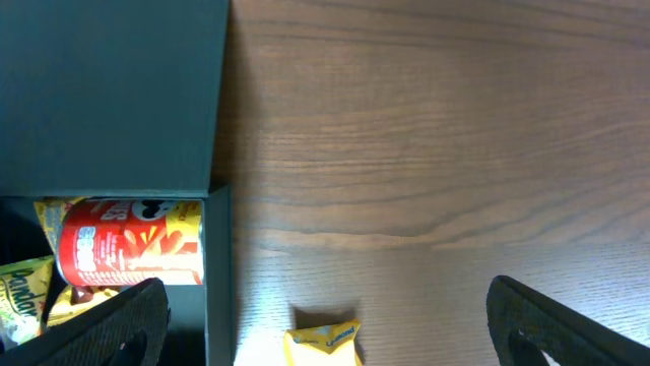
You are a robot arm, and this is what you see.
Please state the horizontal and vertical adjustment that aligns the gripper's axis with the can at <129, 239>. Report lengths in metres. Left 0.137 m, down 0.062 m
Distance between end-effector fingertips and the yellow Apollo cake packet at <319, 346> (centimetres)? About 23.1 cm
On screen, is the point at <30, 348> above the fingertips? No
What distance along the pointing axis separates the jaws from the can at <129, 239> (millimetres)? About 121 mm
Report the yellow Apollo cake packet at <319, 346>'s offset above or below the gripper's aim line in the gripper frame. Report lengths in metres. Down 0.187 m
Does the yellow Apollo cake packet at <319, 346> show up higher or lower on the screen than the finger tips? Lower
